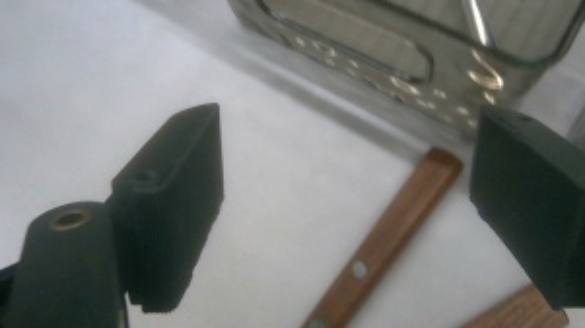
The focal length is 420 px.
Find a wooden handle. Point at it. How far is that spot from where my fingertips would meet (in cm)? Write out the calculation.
Where the fingertips would meet: pixel (341, 127), depth: about 11.2 cm
Wooden handle: pixel (430, 181), depth: about 17.5 cm
Forward = object depth - fingertip depth = 17.5 - 11.2 = 6.3 cm
Right of the fingertips: about 4.2 cm
Down from the fingertips: about 2.6 cm
Straight-line distance = sqrt(forward^2 + right^2 + down^2) = sqrt(6.3^2 + 4.2^2 + 2.6^2) = 8.0 cm
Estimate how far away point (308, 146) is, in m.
0.203
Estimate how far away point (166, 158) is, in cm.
7.4
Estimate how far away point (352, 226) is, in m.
0.185
